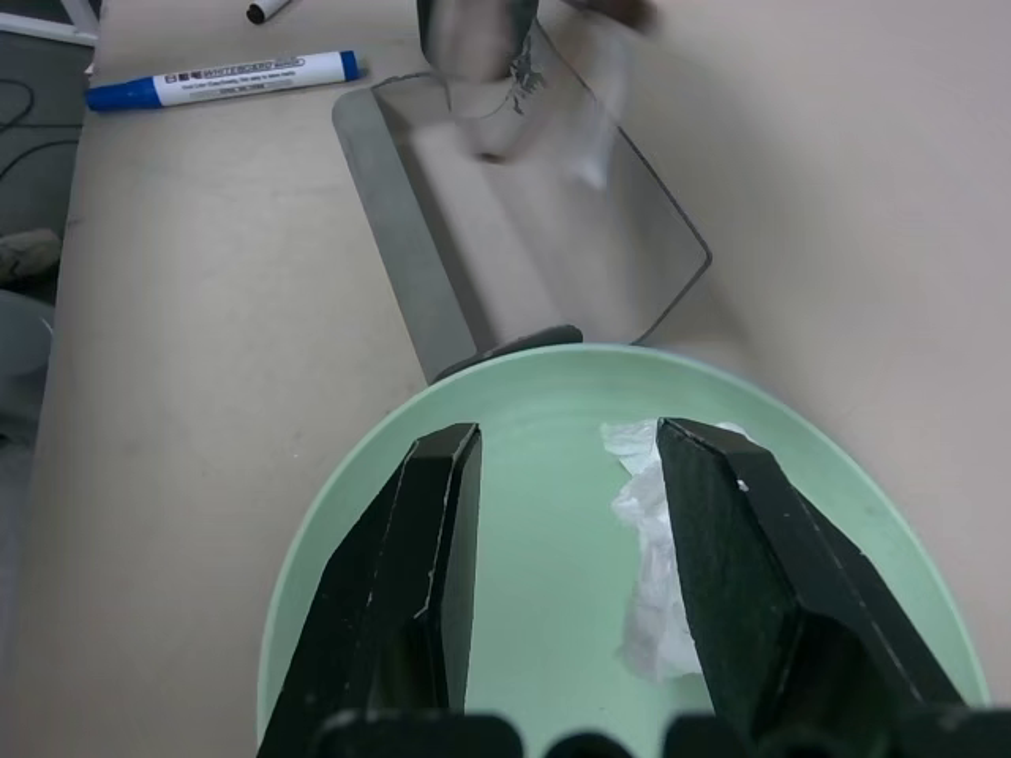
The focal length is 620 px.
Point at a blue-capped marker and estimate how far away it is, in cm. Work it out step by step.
Position in the image: (289, 71)
Endpoints: (87, 101), (361, 62)
Span in pixels = sqrt((361 - 87)**2 + (101 - 62)**2) = 277 px
True span ~ 11.5 cm
Depth = focal length * true span / span in pixels = 620 * 11.5 / 277 = 25.7 cm
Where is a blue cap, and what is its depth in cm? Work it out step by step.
Position in the image: (138, 93)
Endpoints: (85, 97), (155, 92)
Span in pixels = sqrt((155 - 85)**2 + (97 - 92)**2) = 70 px
True span ~ 2.8 cm
Depth = focal length * true span / span in pixels = 620 * 2.8 / 70 = 24.8 cm
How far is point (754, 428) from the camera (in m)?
0.19
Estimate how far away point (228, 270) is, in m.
0.23
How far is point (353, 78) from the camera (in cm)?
27.7
